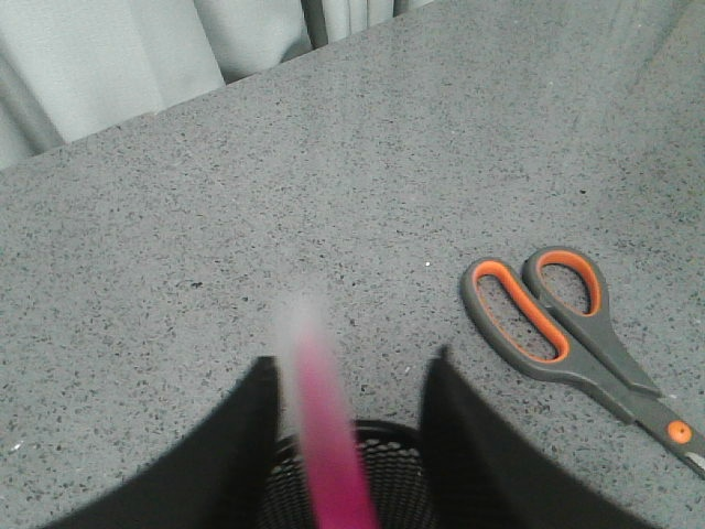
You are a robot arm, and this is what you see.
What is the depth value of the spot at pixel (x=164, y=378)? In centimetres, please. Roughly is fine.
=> approx. 27 centimetres
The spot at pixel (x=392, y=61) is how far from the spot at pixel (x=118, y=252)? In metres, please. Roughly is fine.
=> approx. 0.27 metres
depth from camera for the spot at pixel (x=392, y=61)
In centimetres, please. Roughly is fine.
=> approx. 46 centimetres
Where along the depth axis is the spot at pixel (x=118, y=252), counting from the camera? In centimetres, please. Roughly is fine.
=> approx. 32 centimetres
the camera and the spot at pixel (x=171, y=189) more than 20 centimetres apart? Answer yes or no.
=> yes
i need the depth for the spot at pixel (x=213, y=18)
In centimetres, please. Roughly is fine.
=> approx. 42 centimetres
